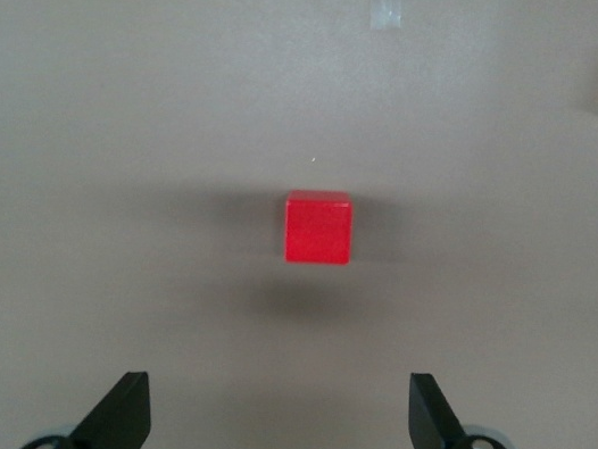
Ranking pixel (92,424) and pixel (71,49) by distance from the camera, which comes out farther? Pixel (71,49)
I'd like to know the distance between pixel (346,199) and pixel (71,49). 24.9cm
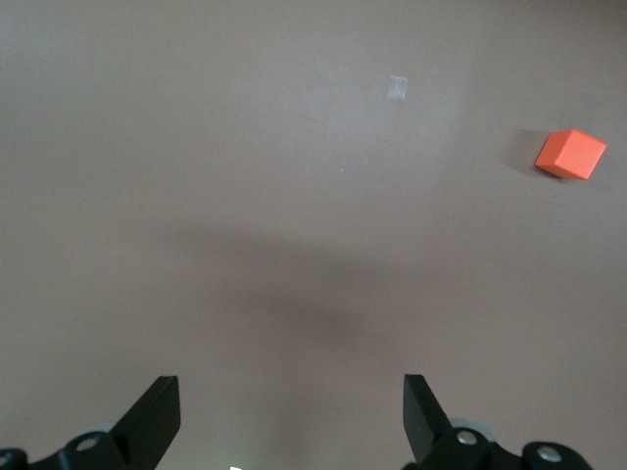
I'd like to know the distance between pixel (407,80) and pixel (414,304). 31.6cm
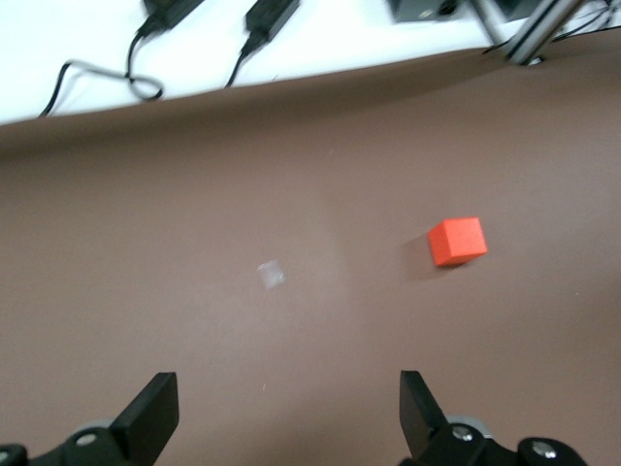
I'd like to know the distance between pixel (58,304) and pixel (293,285). 26.8cm
